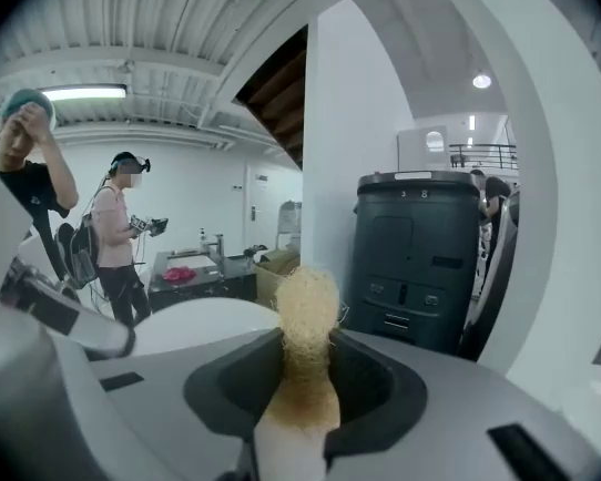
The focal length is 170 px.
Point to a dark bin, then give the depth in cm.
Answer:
(418, 249), 54.2 cm

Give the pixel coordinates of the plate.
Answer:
[196,323]

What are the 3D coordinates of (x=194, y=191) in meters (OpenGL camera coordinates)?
(-1.891, 0.890, -2.680)

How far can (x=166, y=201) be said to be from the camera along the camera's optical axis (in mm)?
2386

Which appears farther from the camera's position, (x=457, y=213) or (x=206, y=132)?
(x=206, y=132)

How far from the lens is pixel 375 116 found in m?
1.163

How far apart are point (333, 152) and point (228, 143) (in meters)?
2.678

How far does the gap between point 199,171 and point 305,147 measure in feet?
9.038

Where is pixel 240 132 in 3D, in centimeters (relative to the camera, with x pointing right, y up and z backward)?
(-101.0, 179.6, -244.8)

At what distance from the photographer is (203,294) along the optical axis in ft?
2.159

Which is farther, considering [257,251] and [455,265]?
[257,251]

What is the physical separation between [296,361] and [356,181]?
1.090m

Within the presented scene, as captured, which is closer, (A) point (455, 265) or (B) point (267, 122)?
(A) point (455, 265)

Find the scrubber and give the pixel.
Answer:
(307, 310)

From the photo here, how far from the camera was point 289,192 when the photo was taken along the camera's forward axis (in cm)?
399.0

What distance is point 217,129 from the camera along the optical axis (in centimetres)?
225.7

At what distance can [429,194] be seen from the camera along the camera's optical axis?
1.657 ft

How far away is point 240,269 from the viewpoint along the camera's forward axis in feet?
2.894

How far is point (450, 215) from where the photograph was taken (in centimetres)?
46.5

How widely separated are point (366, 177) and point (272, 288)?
83.2 centimetres
